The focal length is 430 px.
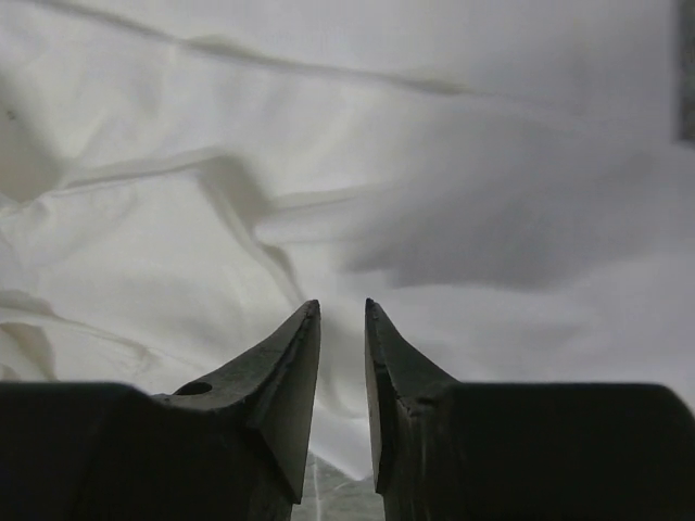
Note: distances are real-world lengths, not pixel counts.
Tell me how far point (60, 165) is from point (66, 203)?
0.019 meters

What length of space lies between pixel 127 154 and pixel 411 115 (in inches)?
4.41

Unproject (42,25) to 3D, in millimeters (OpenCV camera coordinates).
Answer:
(-107, -80, 145)

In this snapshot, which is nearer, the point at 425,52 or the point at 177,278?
the point at 425,52

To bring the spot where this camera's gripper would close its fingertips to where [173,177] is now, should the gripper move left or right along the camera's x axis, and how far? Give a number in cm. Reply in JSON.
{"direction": "left", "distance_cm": 6.7}

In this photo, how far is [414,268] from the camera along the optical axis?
6.48 inches

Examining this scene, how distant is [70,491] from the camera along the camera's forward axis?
0.031 m

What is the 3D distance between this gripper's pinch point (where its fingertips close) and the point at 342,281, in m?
0.029

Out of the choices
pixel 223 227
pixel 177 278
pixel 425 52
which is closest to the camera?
pixel 425 52

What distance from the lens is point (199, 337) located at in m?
0.220

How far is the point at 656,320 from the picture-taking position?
0.153m

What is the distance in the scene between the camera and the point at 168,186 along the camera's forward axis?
0.170 m

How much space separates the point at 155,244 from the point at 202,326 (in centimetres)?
4.8

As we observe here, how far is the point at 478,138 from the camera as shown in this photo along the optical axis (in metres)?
0.132

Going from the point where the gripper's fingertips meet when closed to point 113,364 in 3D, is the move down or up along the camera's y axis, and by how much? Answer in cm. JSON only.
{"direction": "down", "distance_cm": 4.4}

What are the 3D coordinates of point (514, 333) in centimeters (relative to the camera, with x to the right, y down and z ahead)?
(6.3, 3.0, 17.1)

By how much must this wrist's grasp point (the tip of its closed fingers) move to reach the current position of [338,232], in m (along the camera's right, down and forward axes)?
(-0.002, -0.028, 0.015)

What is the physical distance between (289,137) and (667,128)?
0.374 ft

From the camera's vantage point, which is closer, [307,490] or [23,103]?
[23,103]

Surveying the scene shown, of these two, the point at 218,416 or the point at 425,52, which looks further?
the point at 425,52

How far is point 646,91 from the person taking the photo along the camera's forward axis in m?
0.115

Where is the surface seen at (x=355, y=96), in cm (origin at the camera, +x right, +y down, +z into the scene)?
(0.0, -5.1, 13.4)

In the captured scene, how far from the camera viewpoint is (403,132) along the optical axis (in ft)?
0.449

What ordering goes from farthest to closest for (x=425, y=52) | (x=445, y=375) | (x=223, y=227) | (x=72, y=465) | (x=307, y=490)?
1. (x=307, y=490)
2. (x=223, y=227)
3. (x=425, y=52)
4. (x=445, y=375)
5. (x=72, y=465)

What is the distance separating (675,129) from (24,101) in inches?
8.83

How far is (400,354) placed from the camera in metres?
0.096
